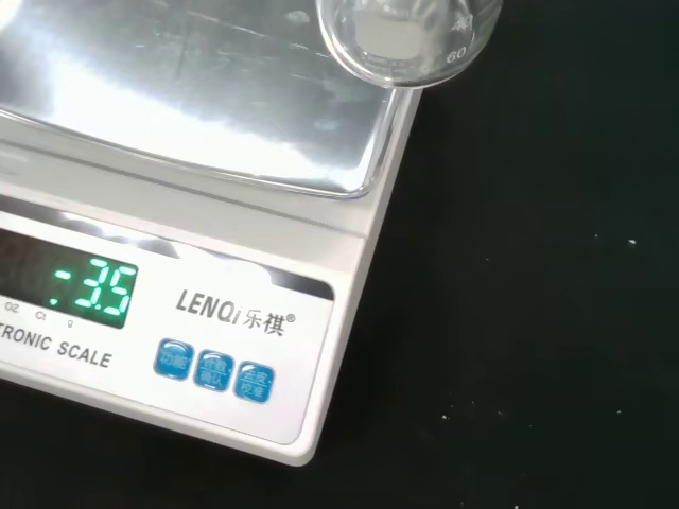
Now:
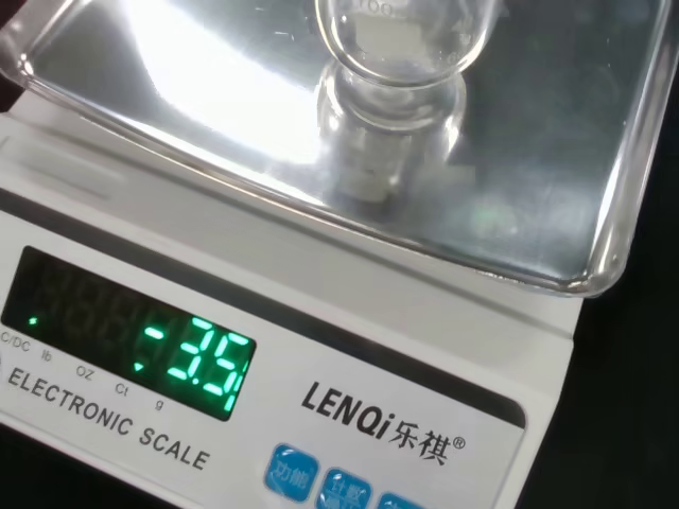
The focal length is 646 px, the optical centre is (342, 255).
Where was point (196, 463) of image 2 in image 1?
[102, 363]
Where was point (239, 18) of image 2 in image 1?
[109, 38]
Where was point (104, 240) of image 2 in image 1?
[18, 206]
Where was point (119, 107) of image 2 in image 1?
[21, 107]
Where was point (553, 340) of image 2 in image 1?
[349, 239]
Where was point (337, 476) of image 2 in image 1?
[207, 356]
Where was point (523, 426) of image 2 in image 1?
[332, 299]
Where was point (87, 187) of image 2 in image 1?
[3, 169]
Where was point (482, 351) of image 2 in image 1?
[301, 252]
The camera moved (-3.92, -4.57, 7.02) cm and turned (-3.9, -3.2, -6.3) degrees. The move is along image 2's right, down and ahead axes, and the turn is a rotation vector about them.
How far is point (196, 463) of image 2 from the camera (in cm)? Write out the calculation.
Match in image 1: (102, 363)
Lens distortion: small
Without the rotation = (102, 363) rotated by (3.9, 3.2, 6.3) degrees = (136, 292)
Disparity in y = 292 - 463 = -171 px
Pixels from centre = 292 - 255 = 37 px
Depth = (focal length * move down - pixels from centre * move ahead) / disparity = (646 * (-4.57) - 37 * 7.02) / (-171) = (-2952.22 - 259.74) / (-171) = -3211.96 / (-171) = 18.8 cm
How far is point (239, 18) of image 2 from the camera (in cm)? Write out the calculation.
Match in image 1: (109, 38)
Lens distortion: small
Without the rotation = (109, 38) rotated by (3.9, 3.2, 6.3) degrees = (171, -31)
Disparity in x = 171 - 239 = -68 px
Pixels from centre = 171 - 342 = -171 px
Depth = (focal length * move right - pixels from centre * move ahead) / disparity = (646 * (-3.92) - (-171) * 7.02) / (-68) = (-2532.32 - (-1200.42)) / (-68) = -1331.9 / (-68) = 19.6 cm
